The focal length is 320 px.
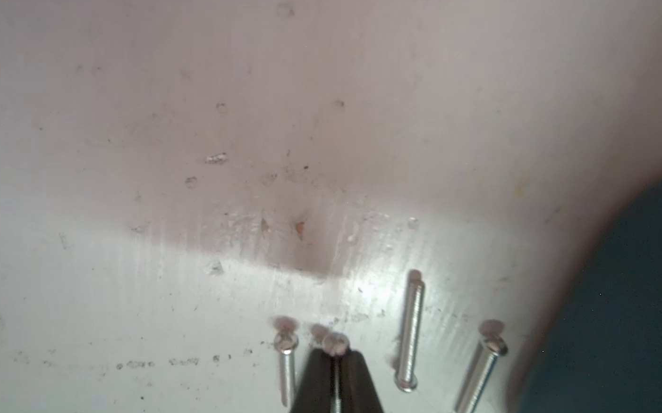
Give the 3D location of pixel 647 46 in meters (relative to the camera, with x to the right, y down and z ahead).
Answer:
(0.095, -0.045, 0.092)

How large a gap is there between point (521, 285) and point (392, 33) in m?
0.10

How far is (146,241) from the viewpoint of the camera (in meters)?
0.12

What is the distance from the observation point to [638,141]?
0.333ft

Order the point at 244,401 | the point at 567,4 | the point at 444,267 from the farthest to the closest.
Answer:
the point at 244,401 > the point at 444,267 > the point at 567,4

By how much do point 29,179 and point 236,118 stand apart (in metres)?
0.07

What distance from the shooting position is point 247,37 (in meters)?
0.09

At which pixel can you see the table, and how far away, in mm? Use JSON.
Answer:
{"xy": [174, 304], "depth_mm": 124}

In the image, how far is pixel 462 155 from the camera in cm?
10.4

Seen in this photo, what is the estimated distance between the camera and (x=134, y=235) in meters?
0.11

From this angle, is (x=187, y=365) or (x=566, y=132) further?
(x=187, y=365)

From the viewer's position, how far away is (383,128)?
0.10 m

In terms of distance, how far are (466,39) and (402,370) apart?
11.9 cm

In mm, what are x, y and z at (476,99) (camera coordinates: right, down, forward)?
(46, -32, 97)

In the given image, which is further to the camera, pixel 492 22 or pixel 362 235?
pixel 362 235

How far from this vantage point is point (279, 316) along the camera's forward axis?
126mm

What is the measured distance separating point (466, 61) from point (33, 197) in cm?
14.9

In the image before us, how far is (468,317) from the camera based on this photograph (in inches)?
4.94
